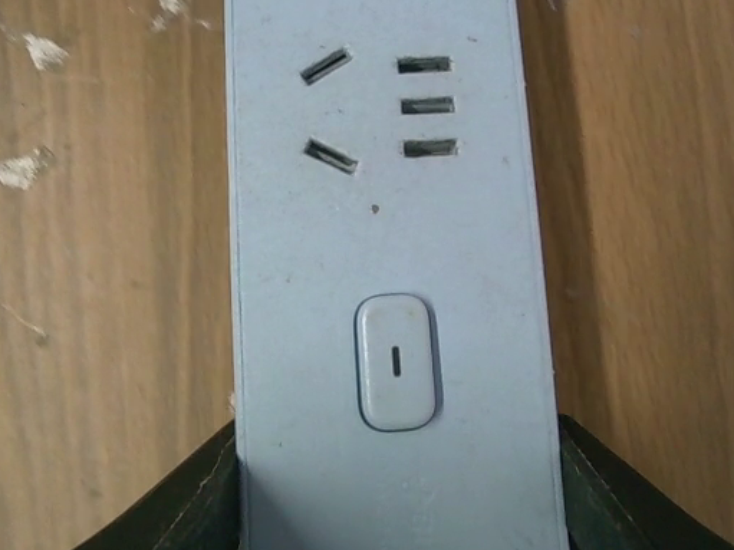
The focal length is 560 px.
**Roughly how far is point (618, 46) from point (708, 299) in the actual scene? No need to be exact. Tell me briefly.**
Point (618, 46) and point (708, 299) are 5 cm apart.

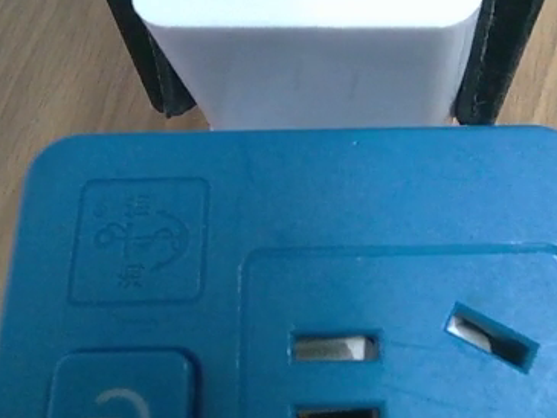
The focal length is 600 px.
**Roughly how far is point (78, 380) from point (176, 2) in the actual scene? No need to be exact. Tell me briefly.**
Point (78, 380) and point (176, 2) are 5 cm apart.

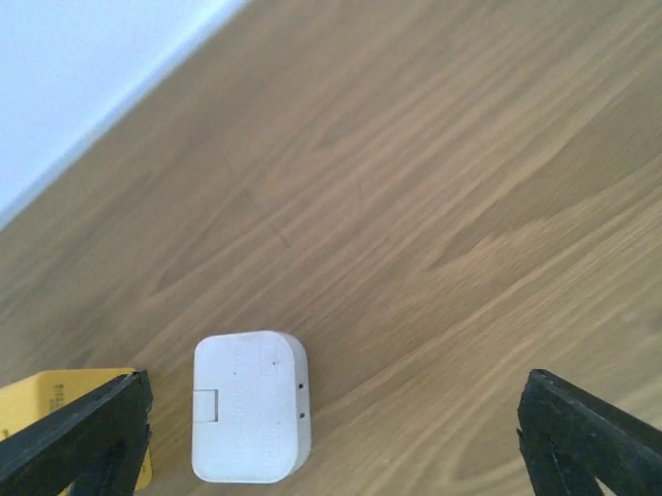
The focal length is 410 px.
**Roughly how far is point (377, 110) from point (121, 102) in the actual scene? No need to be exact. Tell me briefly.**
Point (377, 110) and point (121, 102) are 19 cm apart.

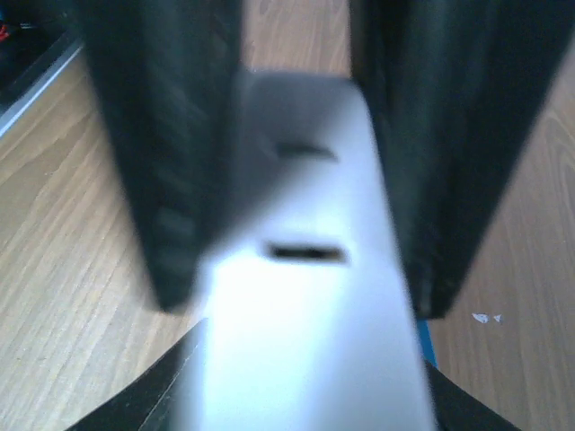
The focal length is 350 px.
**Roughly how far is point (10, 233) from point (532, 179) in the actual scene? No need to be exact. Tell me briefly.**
Point (10, 233) and point (532, 179) are 35 cm apart.

